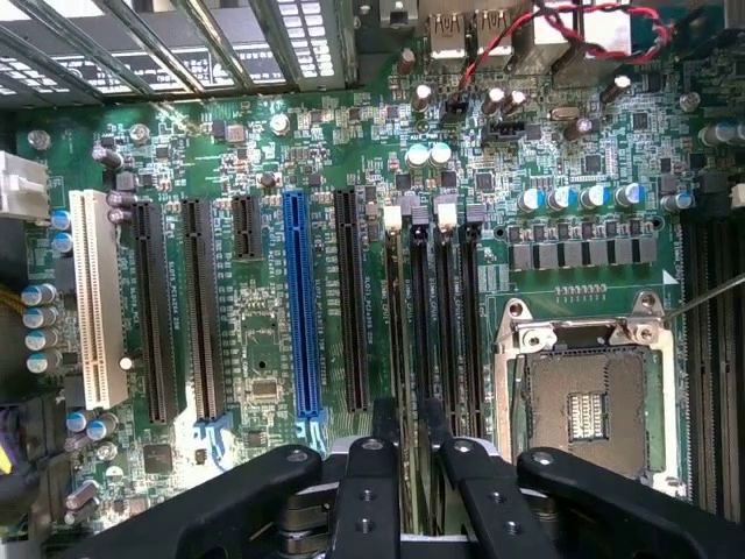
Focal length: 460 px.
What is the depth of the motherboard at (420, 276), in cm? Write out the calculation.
Physical span: about 27.2 cm
Opposite edges: (27, 299), (683, 262)
Span in the image = sqrt((683 - 27)^2 + (299 - 262)^2) = 657 px
Depth = focal length * physical span / span in the image = 460 * 27.2 / 657 = 19.0 cm
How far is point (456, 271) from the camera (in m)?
0.191
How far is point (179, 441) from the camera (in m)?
0.195
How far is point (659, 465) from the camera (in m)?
0.194
